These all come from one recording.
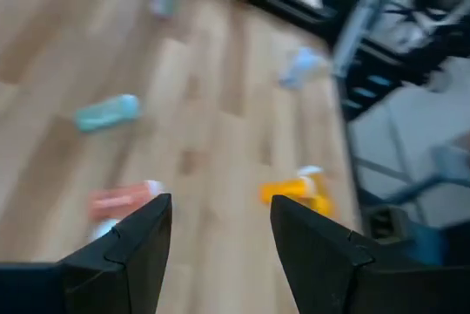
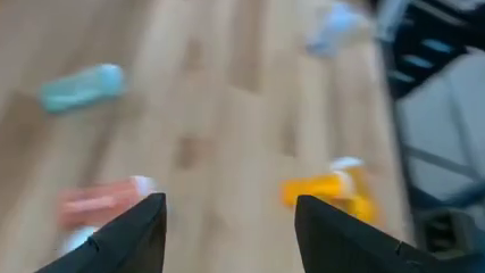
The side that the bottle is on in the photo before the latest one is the left.
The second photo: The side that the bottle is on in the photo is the left.
